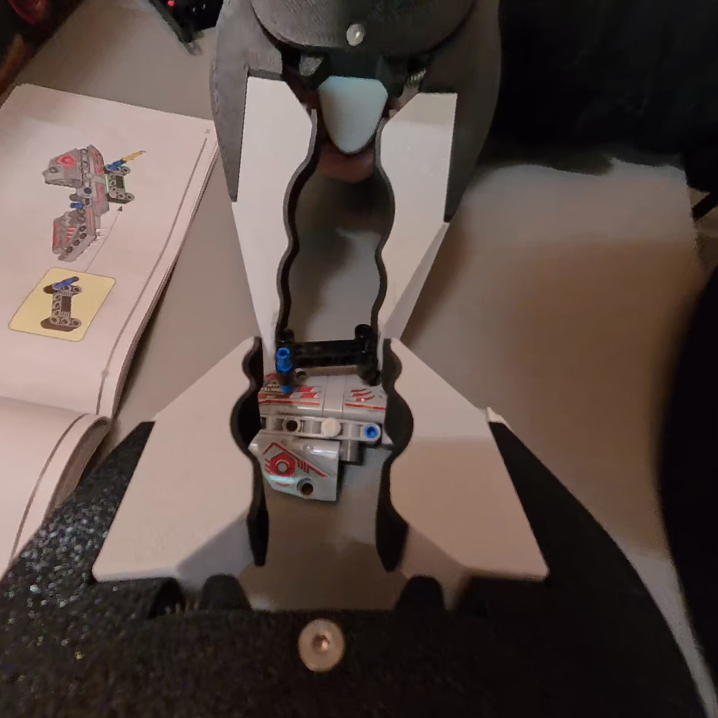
The distance from the camera to the surface at <303, 367> comes out to 6 in.
In terms of distance to the camera, between the surface at <79, 443> and the surface at <673, 436> the larger belongs to the surface at <673, 436>.
In this image, the depth of the surface at <638, 251> is roughly 10 in.
Measured from the camera, the farther of the surface at <234, 312> and the surface at <642, 195> is the surface at <642, 195>.
The range from the camera to the surface at <657, 216> is 11 in.
